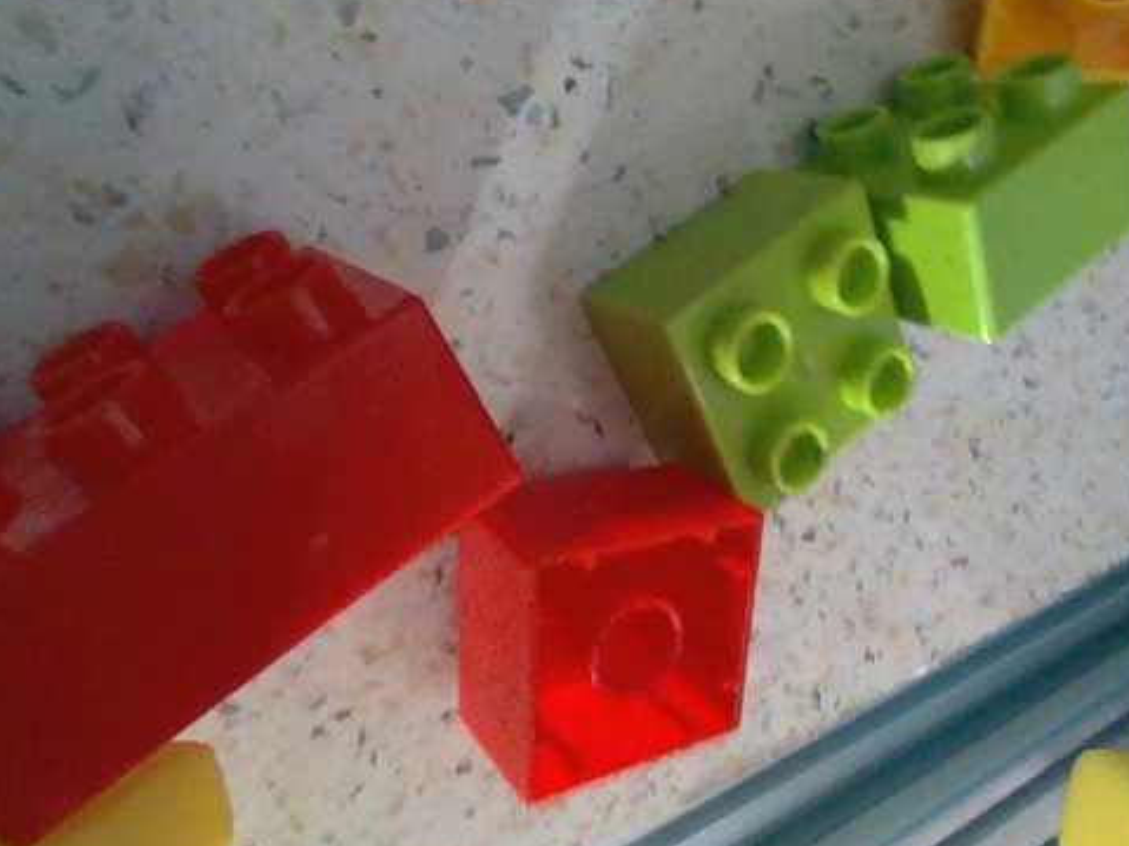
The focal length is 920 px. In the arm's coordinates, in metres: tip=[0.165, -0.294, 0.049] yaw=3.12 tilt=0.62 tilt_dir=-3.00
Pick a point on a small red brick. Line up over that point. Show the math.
Small red brick: at (611, 628)
Going straight down, the gripper lands at: (569, 720)
Error right in the image ~ 0.007 m
Error up in the image ~ 0.009 m
Image right, in the arm's axes = (cos(yaw), sin(yaw)) = (cos(3.12), sin(3.12)) = (-1.000, 0.022)
Image up, in the arm's axes = (-sin(yaw), cos(yaw)) = (-0.022, -1.000)
Move = error right * image right + error up * image up = 0.007 * (-1.000, 0.022) + 0.009 * (-0.022, -1.000) = (-0.007, -0.009) m
Target = tip + move = (0.165, -0.294) + (-0.007, -0.009) = (0.158, -0.303) m
Length of the move = sqrt((-0.007)**2 + (-0.009)**2) = 0.011 m
Lined up before the move (within 0.02 m)? 0.011 < 0.02, so yes
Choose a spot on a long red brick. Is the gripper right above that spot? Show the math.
Long red brick: at (135, 529)
Going straight down, the gripper lands at: (569, 720)
Error right in the image ~ -0.039 m
Error up in the image ~ 0.036 m
Image right, in the arm's axes = (cos(yaw), sin(yaw)) = (cos(3.12), sin(3.12)) = (-1.000, 0.022)
Image up, in the arm's axes = (-sin(yaw), cos(yaw)) = (-0.022, -1.000)
Move = error right * image right + error up * image up = -0.039 * (-1.000, 0.022) + 0.036 * (-0.022, -1.000) = (0.038, -0.037) m
Target = tip + move = (0.165, -0.294) + (0.038, -0.037) = (0.203, -0.331) m
Length of the move = sqrt(0.038**2 + (-0.037)**2) = 0.053 m
Lined up (within 0.02 m)? 0.053 >= 0.02, so no
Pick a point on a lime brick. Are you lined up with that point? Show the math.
Lime brick: at (760, 340)
Going straight down, the gripper lands at: (569, 720)
Error right in the image ~ 0.028 m
Error up in the image ~ 0.040 m
Image right, in the arm's axes = (cos(yaw), sin(yaw)) = (cos(3.12), sin(3.12)) = (-1.000, 0.022)
Image up, in the arm's axes = (-sin(yaw), cos(yaw)) = (-0.022, -1.000)
Move = error right * image right + error up * image up = 0.028 * (-1.000, 0.022) + 0.040 * (-0.022, -1.000) = (-0.029, -0.039) m
Target = tip + move = (0.165, -0.294) + (-0.029, -0.039) = (0.136, -0.333) m
Length of the move = sqrt((-0.029)**2 + (-0.039)**2) = 0.049 m
Lined up (within 0.02 m)? 0.049 >= 0.02, so no
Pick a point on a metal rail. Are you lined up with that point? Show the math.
Metal rail: at (936, 729)
Going straight down, the gripper lands at: (569, 720)
Error right in the image ~ 0.105 m
Error up in the image ~ -0.065 m
Image right, in the arm's axes = (cos(yaw), sin(yaw)) = (cos(3.12), sin(3.12)) = (-1.000, 0.022)
Image up, in the arm's axes = (-sin(yaw), cos(yaw)) = (-0.022, -1.000)
Move = error right * image right + error up * image up = 0.105 * (-1.000, 0.022) + (-0.065) * (-0.022, -1.000) = (-0.104, 0.067) m
Target = tip + move = (0.165, -0.294) + (-0.104, 0.067) = (0.061, -0.227) m
Length of the move = sqrt((-0.104)**2 + 0.067**2) = 0.124 m
Lined up (within 0.02 m)? 0.124 >= 0.02, so no
